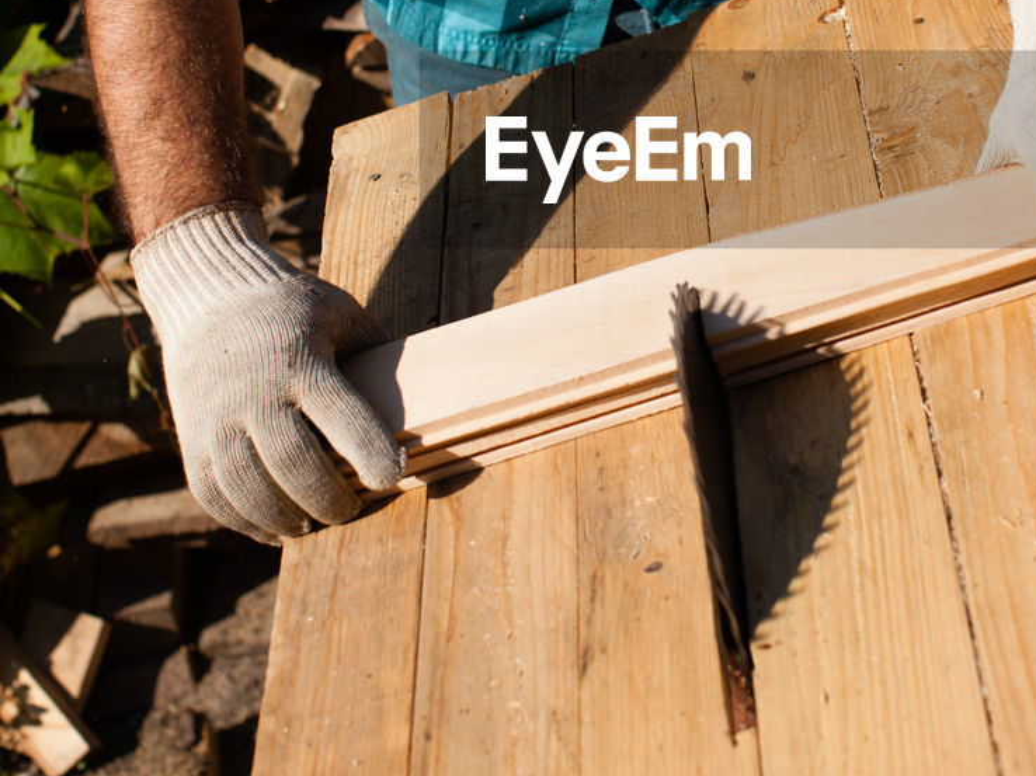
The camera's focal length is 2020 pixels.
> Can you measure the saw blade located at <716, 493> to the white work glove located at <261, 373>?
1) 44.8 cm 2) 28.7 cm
2
